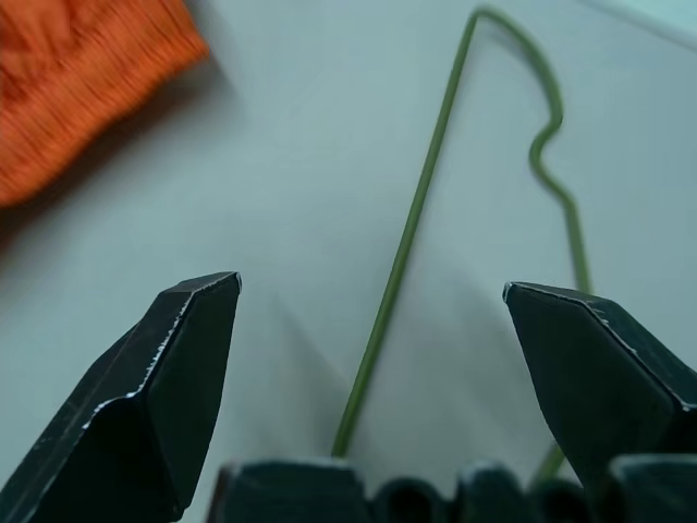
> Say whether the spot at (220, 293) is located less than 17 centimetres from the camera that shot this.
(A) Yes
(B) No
A
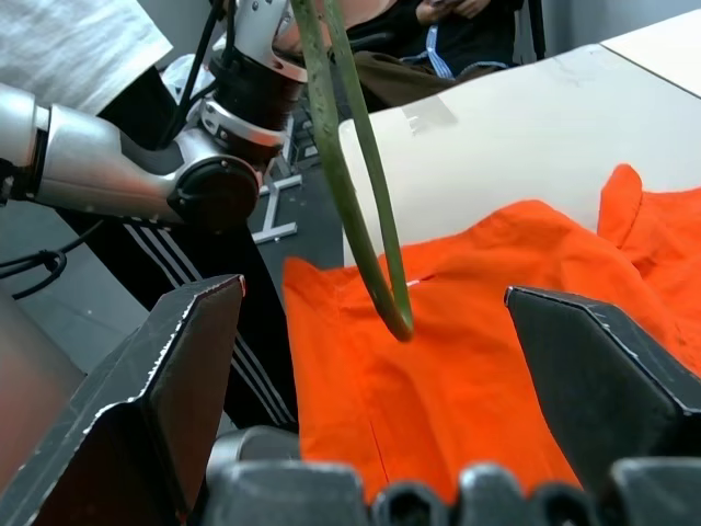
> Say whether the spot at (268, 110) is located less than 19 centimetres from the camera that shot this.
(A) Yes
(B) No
B
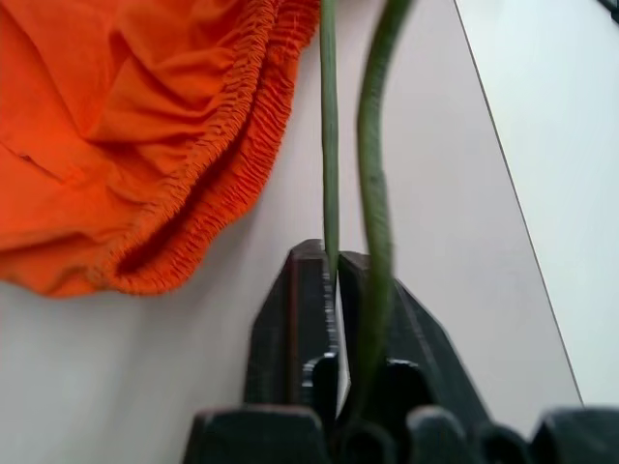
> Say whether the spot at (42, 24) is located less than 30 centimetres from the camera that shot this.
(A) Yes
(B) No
A
